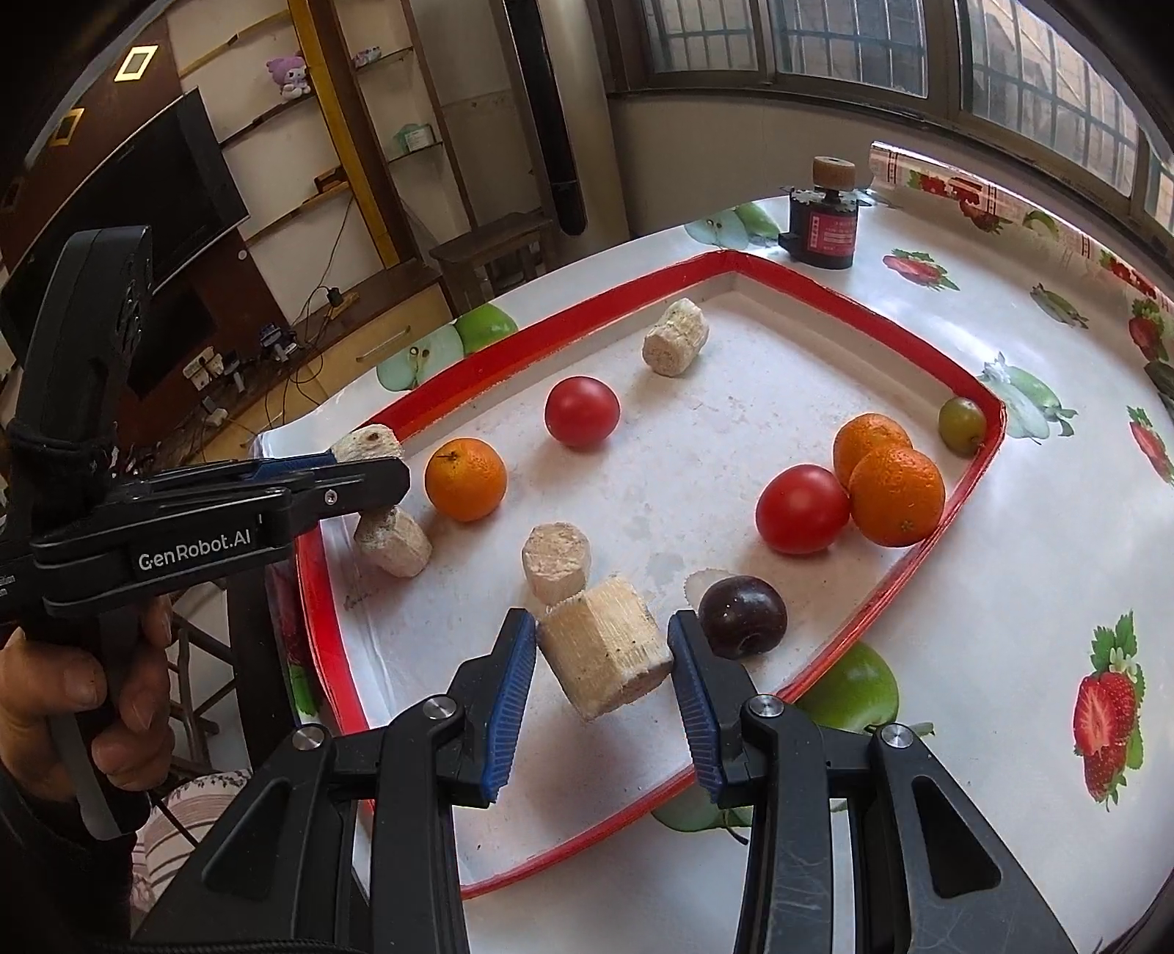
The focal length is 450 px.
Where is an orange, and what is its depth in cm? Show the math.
Position in the image: (467, 472)
Endpoints: (441, 446), (490, 512)
Size in pixels = √((490 - 441)² + (512 - 446)²) = 82 px
Real size ≈ 3.4 cm
Depth = focal length × real size / size in pixels = 450 × 3.4 / 82 = 18.7 cm
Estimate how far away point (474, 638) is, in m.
0.158
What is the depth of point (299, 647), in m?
0.149
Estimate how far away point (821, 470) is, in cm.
14.4
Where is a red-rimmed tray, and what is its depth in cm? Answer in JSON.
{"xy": [772, 385], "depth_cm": 21.2}
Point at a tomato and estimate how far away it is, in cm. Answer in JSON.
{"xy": [800, 514], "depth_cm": 14.1}
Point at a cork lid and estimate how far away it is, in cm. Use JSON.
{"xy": [829, 173], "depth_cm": 23.3}
